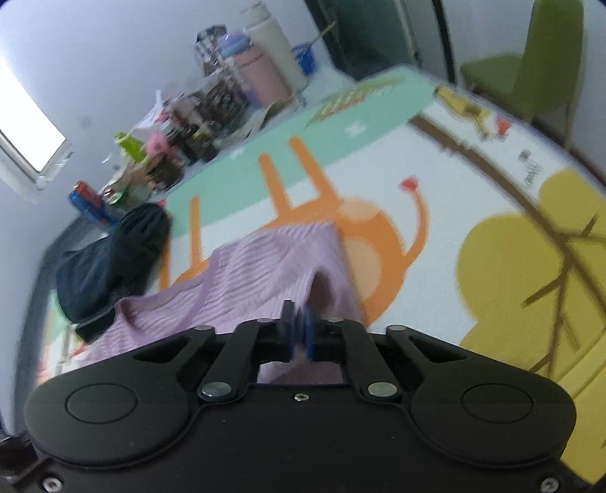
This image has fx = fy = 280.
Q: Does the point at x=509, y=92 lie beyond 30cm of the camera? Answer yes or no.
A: yes
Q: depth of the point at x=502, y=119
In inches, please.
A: 12.1in
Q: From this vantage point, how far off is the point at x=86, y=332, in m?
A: 0.384m
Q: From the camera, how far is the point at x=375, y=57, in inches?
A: 83.4in
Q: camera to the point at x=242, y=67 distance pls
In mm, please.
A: 511mm
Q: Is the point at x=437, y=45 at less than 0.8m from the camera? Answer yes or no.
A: no
